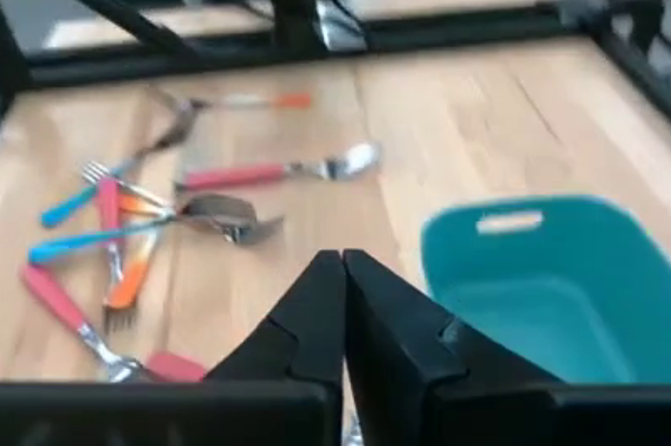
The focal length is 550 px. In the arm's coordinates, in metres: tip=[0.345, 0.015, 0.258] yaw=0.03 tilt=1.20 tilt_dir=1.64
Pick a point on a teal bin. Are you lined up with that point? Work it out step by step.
Teal bin: at (549, 272)
Spot straight below the gripper: below the picture
Offset right in the picture ≈ 0.157 m
Offset up in the picture ≈ 0.182 m
Picture right, in the arm's axes = (cos(yaw), sin(yaw)) = (cos(0.03), sin(0.03)) = (1.000, 0.030)
Picture up, in the arm's axes = (-sin(yaw), cos(yaw)) = (-0.030, 1.000)
Move = offset right · picture right + offset up · picture up = 0.157 · (1.000, 0.030) + 0.182 · (-0.030, 1.000) = (0.152, 0.187) m
Goal = tip + move = (0.345, 0.015) + (0.152, 0.187) = (0.497, 0.202) m
Distance to move = √(0.152² + 0.187²) = 0.241 m
Lined up (within 0.02 m)? 0.241 ≥ 0.02, so no
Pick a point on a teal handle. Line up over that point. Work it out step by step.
Teal handle: at (61, 247)
Spot straight below the gripper: below the picture
Offset right in the picture ≈ -0.228 m
Offset up in the picture ≈ 0.228 m
Picture right, in the arm's axes = (cos(yaw), sin(yaw)) = (cos(0.03), sin(0.03)) = (1.000, 0.030)
Picture up, in the arm's axes = (-sin(yaw), cos(yaw)) = (-0.030, 1.000)
Move = offset right · picture right + offset up · picture up = -0.228 · (1.000, 0.030) + 0.228 · (-0.030, 1.000) = (-0.235, 0.221) m
Goal = tip + move = (0.345, 0.015) + (-0.235, 0.221) = (0.110, 0.236) m
Distance to move = √((-0.235)² + 0.221²) = 0.323 m
Lined up already (within 0.02 m)? 0.323 ≥ 0.02, so no
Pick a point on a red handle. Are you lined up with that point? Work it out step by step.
Red handle: at (39, 280)
Spot straight below the gripper: below the picture
Offset right in the picture ≈ -0.242 m
Offset up in the picture ≈ 0.201 m
Picture right, in the arm's axes = (cos(yaw), sin(yaw)) = (cos(0.03), sin(0.03)) = (1.000, 0.030)
Picture up, in the arm's axes = (-sin(yaw), cos(yaw)) = (-0.030, 1.000)
Move = offset right · picture right + offset up · picture up = -0.242 · (1.000, 0.030) + 0.201 · (-0.030, 1.000) = (-0.248, 0.194) m
Goal = tip + move = (0.345, 0.015) + (-0.248, 0.194) = (0.097, 0.209) m
Distance to move = √((-0.248)² + 0.194²) = 0.315 m
Lined up (within 0.02 m)? 0.315 ≥ 0.02, so no
